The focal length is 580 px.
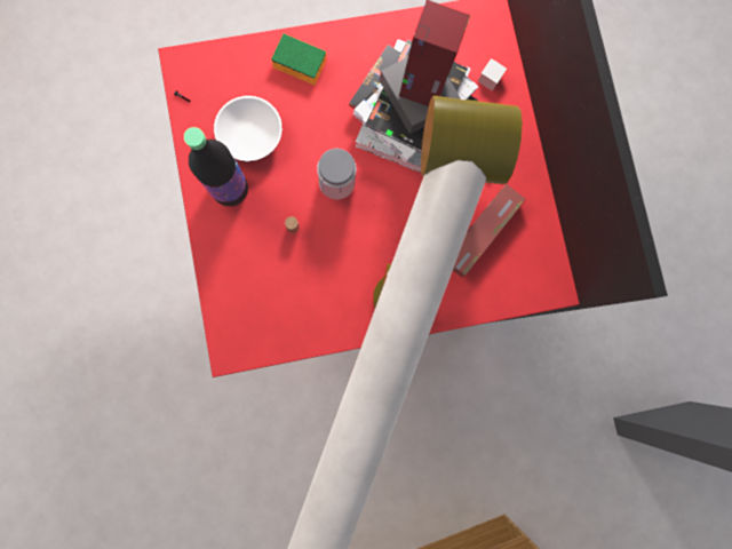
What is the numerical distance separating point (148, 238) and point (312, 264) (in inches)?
45.10

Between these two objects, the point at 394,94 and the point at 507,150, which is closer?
the point at 507,150

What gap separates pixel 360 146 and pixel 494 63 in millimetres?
329

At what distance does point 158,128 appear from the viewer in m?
2.154

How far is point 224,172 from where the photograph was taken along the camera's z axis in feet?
3.298

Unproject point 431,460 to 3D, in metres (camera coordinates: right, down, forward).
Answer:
(0.232, 0.655, 2.056)

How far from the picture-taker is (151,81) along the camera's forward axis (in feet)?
7.132

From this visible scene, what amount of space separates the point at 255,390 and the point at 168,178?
2.728 feet

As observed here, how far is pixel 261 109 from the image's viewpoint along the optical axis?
3.926 ft

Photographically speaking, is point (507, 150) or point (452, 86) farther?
point (452, 86)

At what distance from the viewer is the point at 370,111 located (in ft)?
3.808

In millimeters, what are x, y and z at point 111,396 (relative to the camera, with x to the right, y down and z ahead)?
(-886, 424, 2032)

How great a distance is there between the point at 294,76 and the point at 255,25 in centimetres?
115.7

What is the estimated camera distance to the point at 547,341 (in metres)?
2.126

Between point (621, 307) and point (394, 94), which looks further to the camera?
point (621, 307)

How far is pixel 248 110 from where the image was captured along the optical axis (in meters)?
1.202

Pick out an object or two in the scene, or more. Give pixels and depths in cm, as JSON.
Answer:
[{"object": "bottle", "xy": [215, 168], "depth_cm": 98.6}, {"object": "box", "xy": [487, 228], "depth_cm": 117.2}, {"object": "bowl", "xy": [248, 127], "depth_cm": 121.0}, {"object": "sponge", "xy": [299, 58], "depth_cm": 119.8}]

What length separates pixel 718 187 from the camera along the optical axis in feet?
7.308
